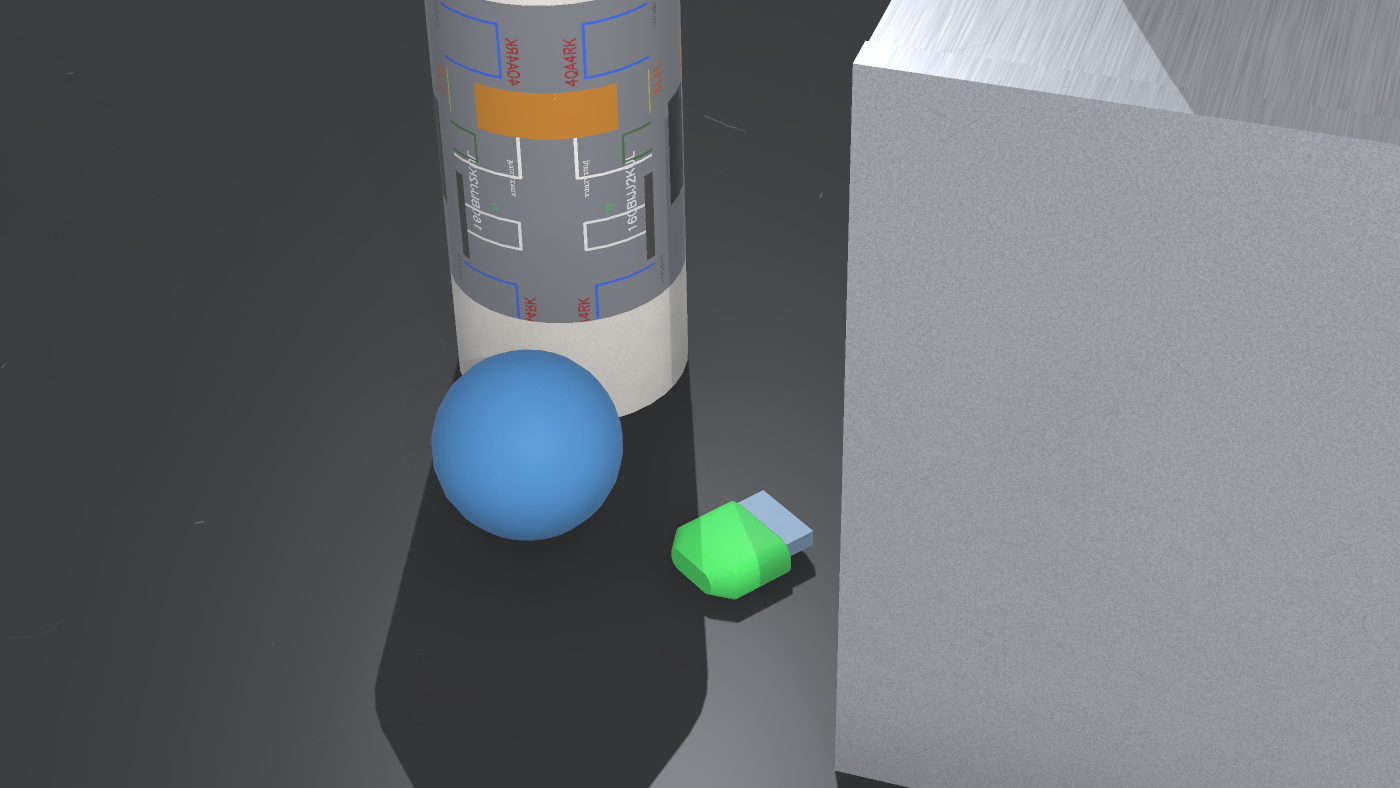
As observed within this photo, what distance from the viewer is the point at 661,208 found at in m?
0.738

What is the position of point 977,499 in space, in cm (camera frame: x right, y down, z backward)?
(6.6, 2.5, -57.6)

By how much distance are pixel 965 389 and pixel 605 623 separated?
0.580ft

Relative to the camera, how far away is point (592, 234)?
727 mm

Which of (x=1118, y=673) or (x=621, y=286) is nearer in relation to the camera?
(x=1118, y=673)

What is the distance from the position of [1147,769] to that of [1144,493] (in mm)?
89

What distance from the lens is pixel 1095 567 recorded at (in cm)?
57.7

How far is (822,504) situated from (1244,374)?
0.736 ft

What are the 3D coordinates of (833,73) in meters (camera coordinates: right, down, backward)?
(0.052, -0.125, -0.943)

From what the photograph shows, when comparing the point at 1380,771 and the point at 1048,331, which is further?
the point at 1380,771

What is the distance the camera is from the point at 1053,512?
571mm

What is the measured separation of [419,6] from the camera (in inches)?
39.06

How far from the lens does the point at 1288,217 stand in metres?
0.504

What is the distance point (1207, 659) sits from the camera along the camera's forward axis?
583 millimetres

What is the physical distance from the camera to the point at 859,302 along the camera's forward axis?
553 mm

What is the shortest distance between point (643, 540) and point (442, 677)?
0.263ft

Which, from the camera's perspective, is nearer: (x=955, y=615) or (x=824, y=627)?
(x=955, y=615)
